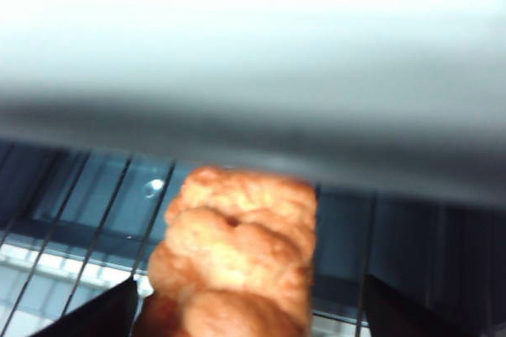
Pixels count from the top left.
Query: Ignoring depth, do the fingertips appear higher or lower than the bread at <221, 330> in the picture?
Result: Higher.
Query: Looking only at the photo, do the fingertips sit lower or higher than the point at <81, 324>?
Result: Higher.
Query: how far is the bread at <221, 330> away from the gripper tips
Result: Approx. 27 millimetres.
